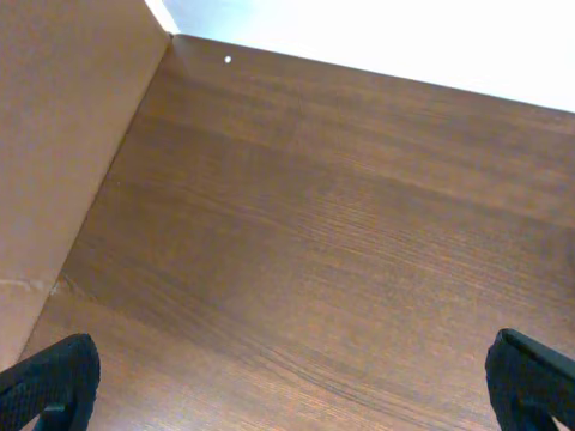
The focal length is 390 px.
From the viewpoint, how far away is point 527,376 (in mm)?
75

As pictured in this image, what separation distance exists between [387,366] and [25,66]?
1.715 ft

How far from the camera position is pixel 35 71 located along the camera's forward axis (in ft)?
1.452

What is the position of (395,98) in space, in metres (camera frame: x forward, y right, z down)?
(0.529, 0.149, -0.160)

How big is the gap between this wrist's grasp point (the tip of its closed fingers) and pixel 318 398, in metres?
0.389

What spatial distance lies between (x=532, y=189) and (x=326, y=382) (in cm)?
33.8

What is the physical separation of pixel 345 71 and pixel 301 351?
386mm

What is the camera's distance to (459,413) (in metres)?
0.411

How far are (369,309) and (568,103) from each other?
1.156 feet

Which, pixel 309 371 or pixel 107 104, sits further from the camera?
pixel 107 104

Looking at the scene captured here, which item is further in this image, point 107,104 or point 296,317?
point 107,104

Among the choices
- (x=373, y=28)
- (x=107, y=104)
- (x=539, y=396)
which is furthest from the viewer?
(x=107, y=104)

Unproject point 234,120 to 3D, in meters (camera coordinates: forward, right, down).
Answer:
(0.565, -0.077, -0.137)

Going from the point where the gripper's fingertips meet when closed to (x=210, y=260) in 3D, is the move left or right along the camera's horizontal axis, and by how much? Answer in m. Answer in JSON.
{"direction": "left", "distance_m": 0.103}

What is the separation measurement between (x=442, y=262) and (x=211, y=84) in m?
0.415

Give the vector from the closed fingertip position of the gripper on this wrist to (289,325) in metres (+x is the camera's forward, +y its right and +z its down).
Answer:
(0.375, 0.000, 0.099)

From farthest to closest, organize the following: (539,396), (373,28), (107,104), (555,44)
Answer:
(107,104), (373,28), (555,44), (539,396)

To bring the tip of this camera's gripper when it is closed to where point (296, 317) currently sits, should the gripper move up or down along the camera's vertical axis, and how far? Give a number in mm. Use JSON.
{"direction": "down", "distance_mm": 90}

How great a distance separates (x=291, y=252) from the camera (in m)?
0.495

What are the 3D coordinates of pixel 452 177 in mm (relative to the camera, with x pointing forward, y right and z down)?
(484, 208, -48)

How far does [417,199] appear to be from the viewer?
485 mm

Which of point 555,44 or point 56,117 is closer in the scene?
point 555,44

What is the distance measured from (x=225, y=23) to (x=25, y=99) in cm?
27.7

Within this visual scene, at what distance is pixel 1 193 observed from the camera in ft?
1.462

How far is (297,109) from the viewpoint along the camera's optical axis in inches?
21.71

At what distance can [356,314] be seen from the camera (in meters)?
0.459

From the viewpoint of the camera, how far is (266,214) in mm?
515
